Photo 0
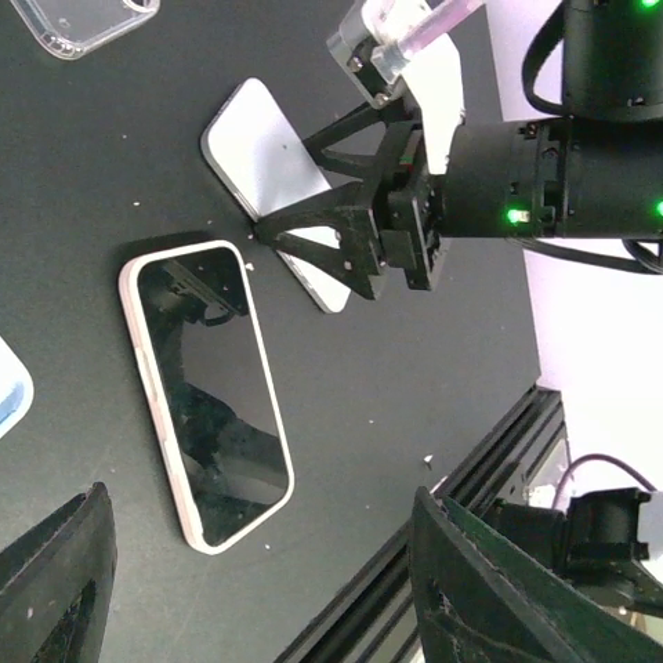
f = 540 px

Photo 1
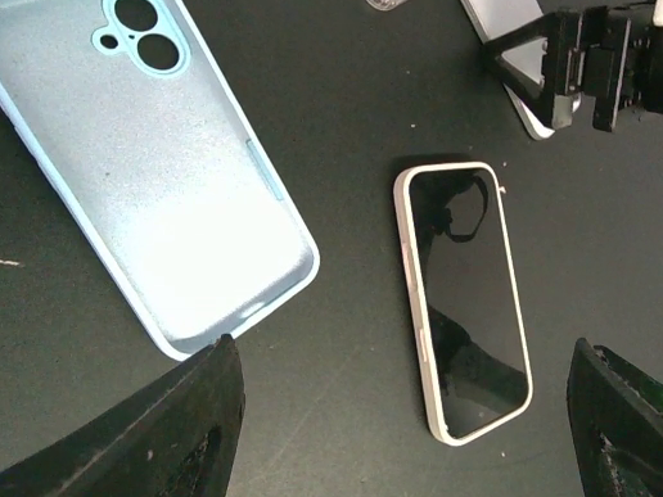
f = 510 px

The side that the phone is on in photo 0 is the left.
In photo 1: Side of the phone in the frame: right.
